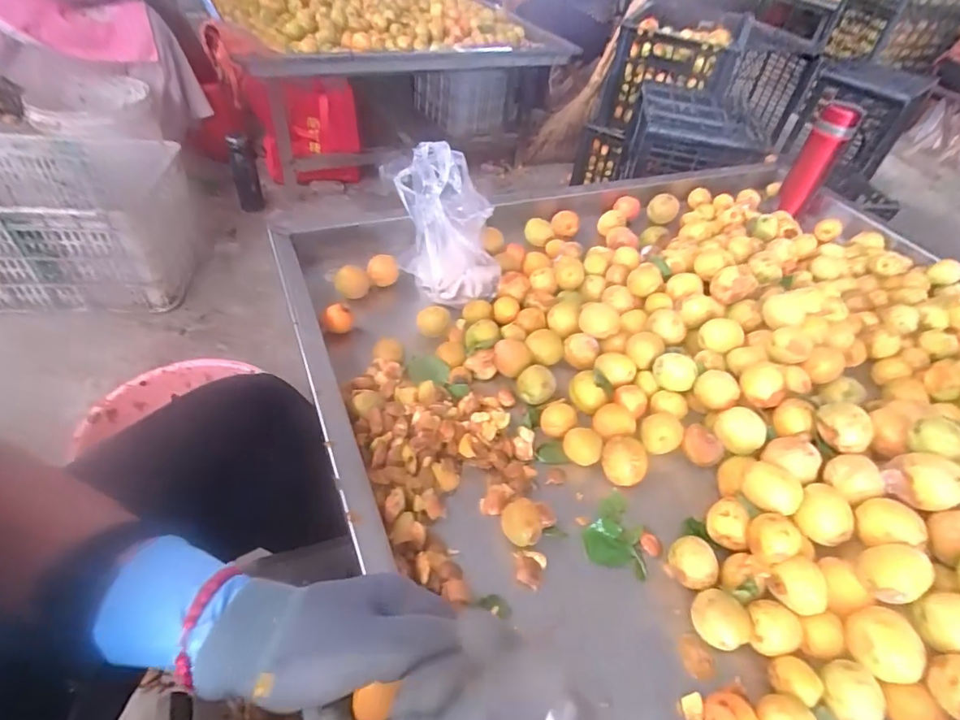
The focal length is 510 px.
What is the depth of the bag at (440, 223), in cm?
68.2
